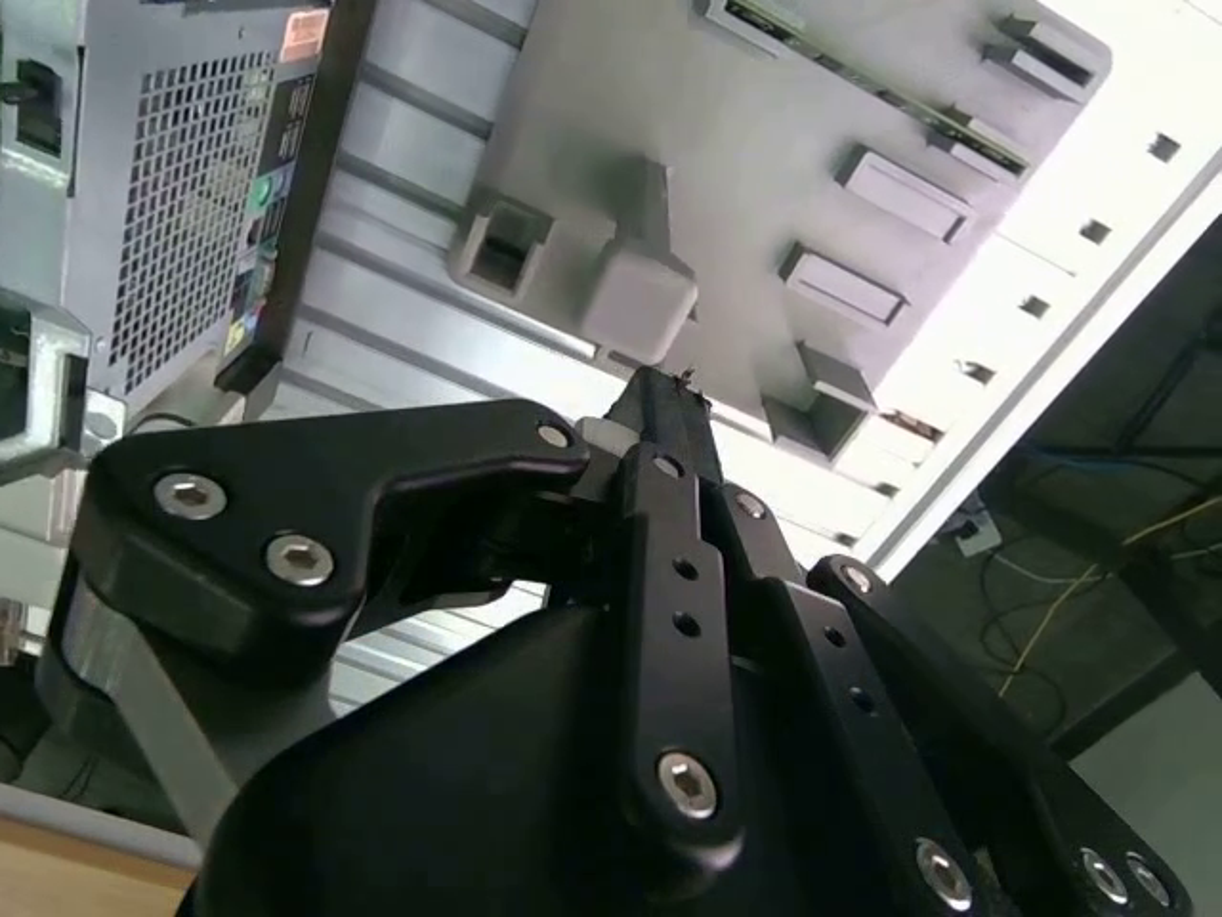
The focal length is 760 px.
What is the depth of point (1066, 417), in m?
1.274
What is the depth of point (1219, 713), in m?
1.469
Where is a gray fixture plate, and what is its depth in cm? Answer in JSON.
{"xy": [621, 77], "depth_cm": 30.8}
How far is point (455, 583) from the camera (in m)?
0.106
